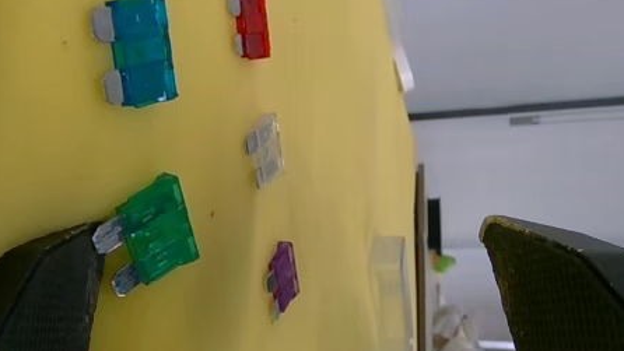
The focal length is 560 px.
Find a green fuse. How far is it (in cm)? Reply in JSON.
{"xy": [150, 223], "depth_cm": 9.9}
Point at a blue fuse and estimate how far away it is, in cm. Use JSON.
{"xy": [132, 23], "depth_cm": 9.6}
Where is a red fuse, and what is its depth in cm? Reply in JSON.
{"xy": [246, 3], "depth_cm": 15.2}
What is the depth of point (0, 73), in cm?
7.4
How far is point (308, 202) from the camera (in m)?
0.21
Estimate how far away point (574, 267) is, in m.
0.07
